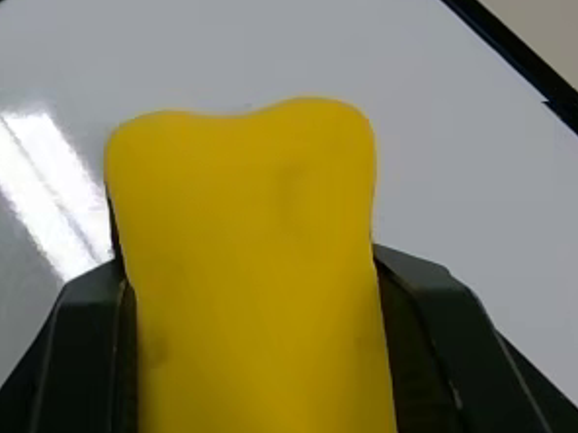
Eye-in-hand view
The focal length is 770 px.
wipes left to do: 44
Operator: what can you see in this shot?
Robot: there's a big yellow object, dark gripper fingers on either side of it, a glossy pale surface and a black edge with a bit of beige beyond it.
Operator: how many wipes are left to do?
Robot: there are 44 wipes left to do.
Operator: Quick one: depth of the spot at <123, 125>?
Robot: 10.2cm.
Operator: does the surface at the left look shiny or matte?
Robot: it looks shiny, with a bright streak of light reflecting off it.
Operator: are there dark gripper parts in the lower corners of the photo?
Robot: yes, on both sides
